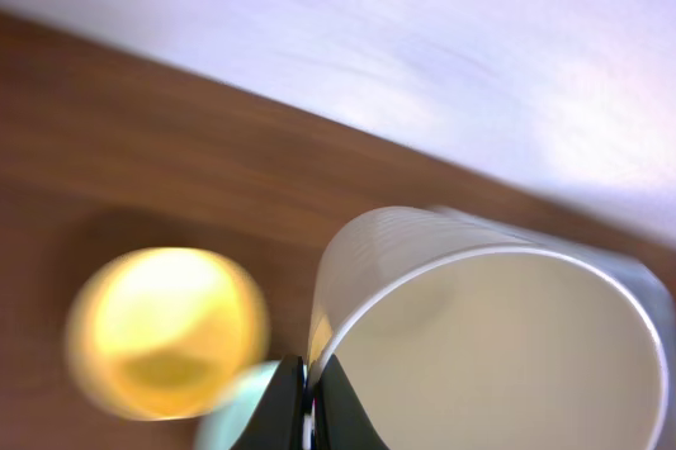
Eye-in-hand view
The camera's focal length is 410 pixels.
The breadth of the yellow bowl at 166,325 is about 15.8 centimeters.
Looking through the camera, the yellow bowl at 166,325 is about 33.6 centimeters away.
